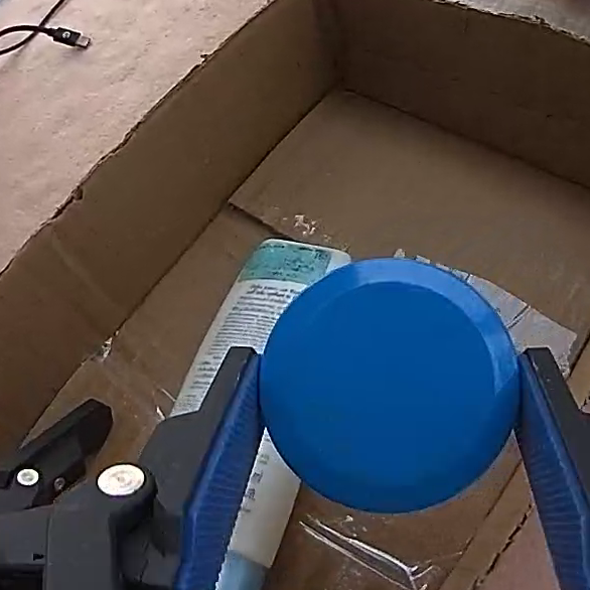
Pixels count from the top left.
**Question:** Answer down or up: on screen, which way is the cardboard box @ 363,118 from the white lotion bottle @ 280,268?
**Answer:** up

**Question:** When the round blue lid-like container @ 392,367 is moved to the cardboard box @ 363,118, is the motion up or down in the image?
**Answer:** up

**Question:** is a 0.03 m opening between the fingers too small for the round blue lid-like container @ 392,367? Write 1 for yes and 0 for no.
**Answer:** 1

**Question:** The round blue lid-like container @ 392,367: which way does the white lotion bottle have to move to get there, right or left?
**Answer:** right

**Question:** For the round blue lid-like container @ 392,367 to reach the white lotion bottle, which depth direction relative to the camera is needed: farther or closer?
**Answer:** farther

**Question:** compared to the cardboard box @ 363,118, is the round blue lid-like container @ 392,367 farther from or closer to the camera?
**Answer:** closer

